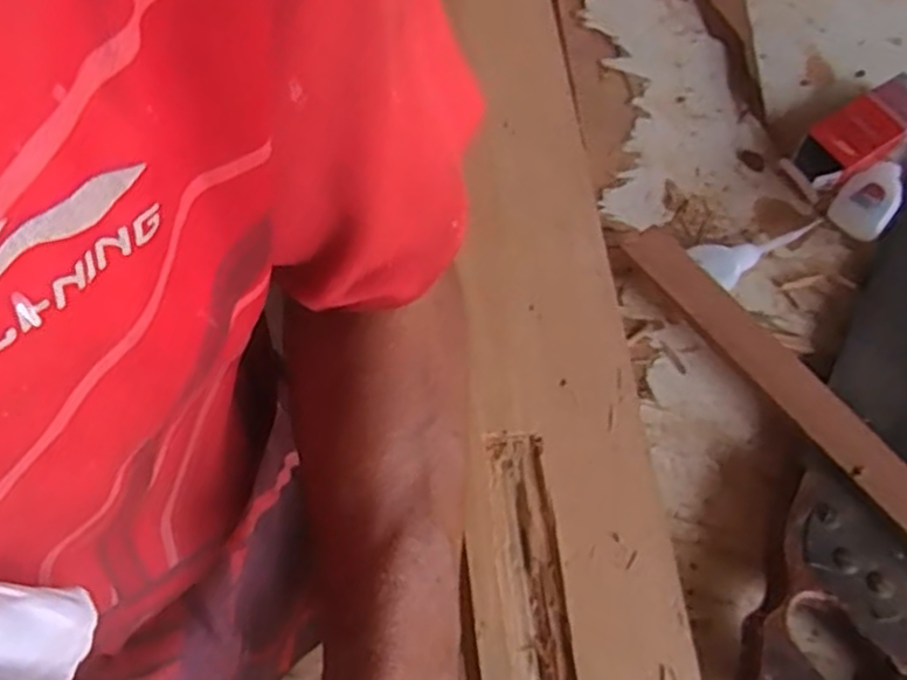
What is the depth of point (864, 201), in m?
0.51
